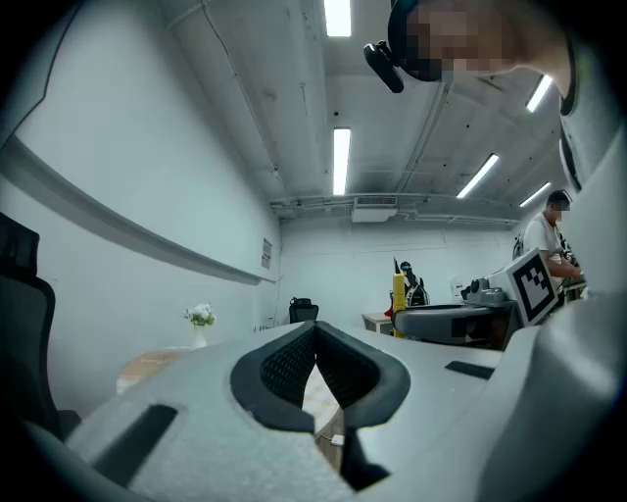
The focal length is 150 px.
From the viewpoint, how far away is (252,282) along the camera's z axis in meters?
2.483

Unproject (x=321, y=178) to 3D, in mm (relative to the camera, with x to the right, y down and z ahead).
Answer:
(184, -1356, 2744)

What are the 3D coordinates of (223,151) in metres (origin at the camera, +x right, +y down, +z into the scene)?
(-1.129, -1.231, 1.523)

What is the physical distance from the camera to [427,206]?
326.3 centimetres

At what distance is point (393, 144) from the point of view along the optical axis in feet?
6.605

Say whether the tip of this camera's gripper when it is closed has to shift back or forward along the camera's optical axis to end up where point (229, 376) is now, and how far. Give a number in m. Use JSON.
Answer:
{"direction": "back", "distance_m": 0.061}

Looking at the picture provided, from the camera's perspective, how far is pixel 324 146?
2.032 meters

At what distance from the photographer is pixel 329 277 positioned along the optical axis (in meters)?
3.246

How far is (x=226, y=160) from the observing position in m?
1.605

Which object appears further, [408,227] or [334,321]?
[408,227]

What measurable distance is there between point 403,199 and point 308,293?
3101 mm

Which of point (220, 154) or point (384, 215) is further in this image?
point (384, 215)

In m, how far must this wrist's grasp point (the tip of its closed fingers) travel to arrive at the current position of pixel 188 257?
1.698

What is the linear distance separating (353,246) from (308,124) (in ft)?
8.563

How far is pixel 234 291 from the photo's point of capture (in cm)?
197.4

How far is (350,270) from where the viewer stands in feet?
10.641

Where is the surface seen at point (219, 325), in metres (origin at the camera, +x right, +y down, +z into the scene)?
(-1.169, 0.979, 1.567)

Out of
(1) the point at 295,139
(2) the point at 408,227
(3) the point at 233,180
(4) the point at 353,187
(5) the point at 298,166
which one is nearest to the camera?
(3) the point at 233,180

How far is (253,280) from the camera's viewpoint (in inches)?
99.39

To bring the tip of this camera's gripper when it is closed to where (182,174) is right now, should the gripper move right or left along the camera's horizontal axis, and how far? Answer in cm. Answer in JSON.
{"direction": "left", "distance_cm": 117.1}

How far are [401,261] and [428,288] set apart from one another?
93.8 cm

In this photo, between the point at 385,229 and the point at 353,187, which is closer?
the point at 353,187

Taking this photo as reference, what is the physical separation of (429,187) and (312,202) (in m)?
2.978

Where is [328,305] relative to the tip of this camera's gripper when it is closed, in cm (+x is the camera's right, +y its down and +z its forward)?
(34.3, 119.4, 294.9)

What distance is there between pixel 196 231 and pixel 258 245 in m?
1.308

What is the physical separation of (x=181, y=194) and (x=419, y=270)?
4313 millimetres

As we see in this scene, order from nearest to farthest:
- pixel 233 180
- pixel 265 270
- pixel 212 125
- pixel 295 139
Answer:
pixel 212 125 → pixel 233 180 → pixel 295 139 → pixel 265 270
